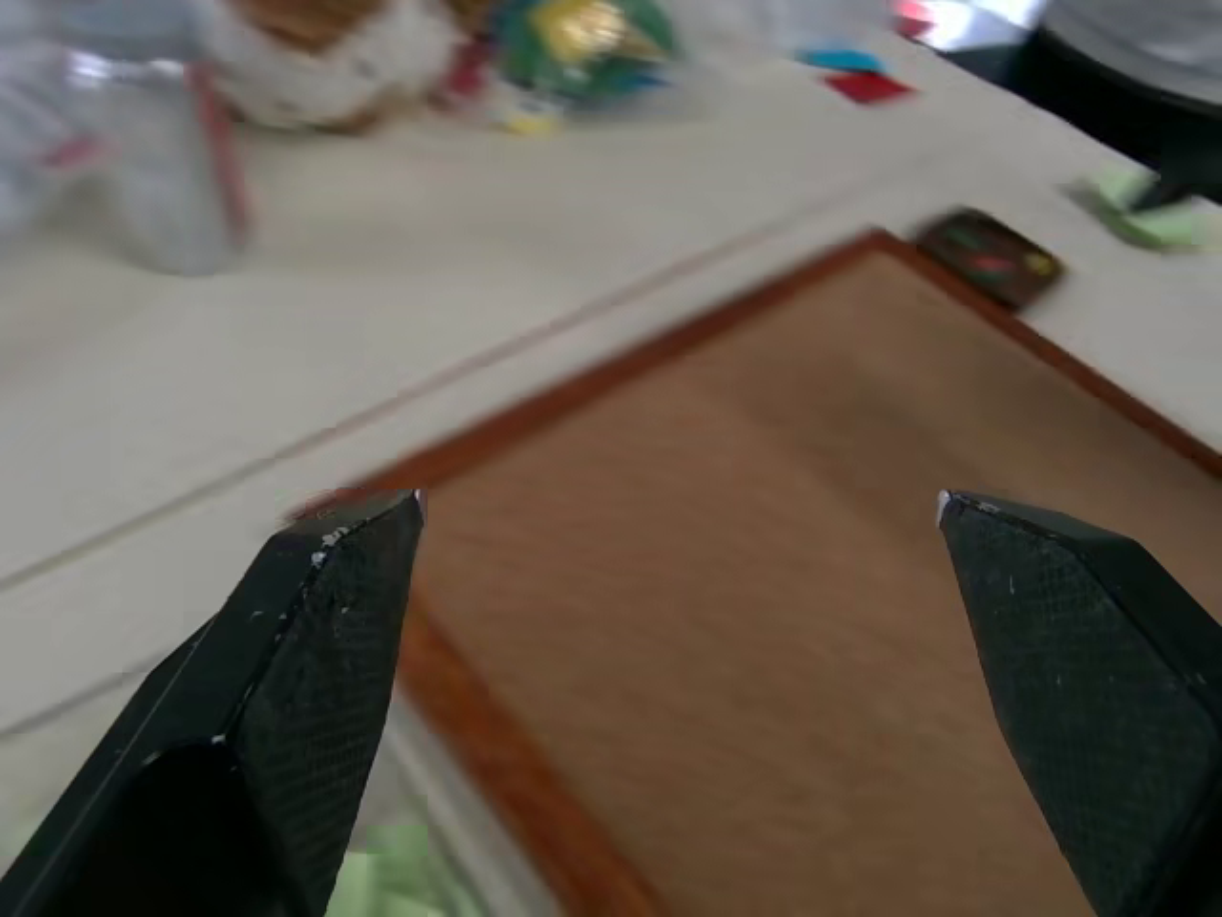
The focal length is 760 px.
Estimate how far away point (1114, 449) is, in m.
0.38
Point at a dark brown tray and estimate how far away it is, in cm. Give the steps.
Position in the image: (984, 253)
Edges: (933, 222), (1044, 292)
Apparent span = sqrt((1044 - 933)**2 + (292 - 222)**2) = 131 px
Physical span ~ 8.1 cm
Depth = focal length * physical span / apparent span = 760 * 8.1 / 131 = 47.0 cm
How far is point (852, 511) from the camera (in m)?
0.32
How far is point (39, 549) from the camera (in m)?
0.25
